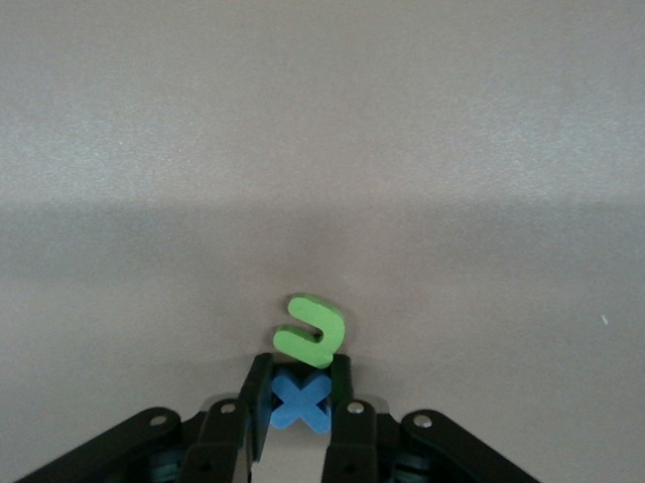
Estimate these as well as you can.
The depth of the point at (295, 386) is 0.15 meters.
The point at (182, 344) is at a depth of 0.16 meters.
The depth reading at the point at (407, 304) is 0.15 meters.
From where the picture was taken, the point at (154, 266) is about 0.15 meters away.
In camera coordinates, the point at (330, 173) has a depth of 0.15 meters.
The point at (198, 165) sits 0.15 meters from the camera.
